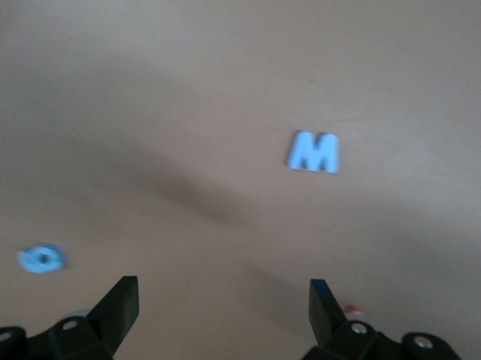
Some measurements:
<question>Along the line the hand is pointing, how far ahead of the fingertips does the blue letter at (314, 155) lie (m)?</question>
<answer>0.077</answer>
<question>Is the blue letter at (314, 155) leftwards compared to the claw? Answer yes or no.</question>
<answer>No.</answer>
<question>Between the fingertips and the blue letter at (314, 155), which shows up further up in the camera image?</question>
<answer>The blue letter at (314, 155).</answer>
